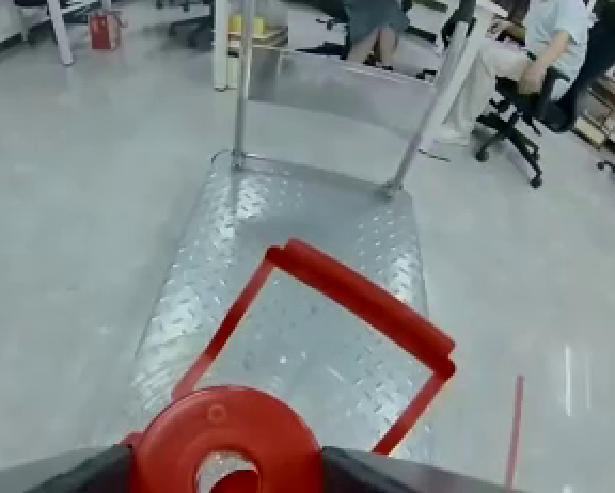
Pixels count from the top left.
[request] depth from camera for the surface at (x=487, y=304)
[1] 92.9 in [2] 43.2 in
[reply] 2
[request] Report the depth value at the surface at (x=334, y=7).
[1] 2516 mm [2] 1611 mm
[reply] 2
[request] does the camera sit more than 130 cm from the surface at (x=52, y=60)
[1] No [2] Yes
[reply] 2
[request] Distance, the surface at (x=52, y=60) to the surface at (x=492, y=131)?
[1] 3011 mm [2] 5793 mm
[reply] 1
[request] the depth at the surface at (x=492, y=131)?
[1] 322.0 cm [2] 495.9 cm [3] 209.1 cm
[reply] 3
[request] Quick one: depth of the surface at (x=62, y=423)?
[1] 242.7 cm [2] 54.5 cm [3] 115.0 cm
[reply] 2
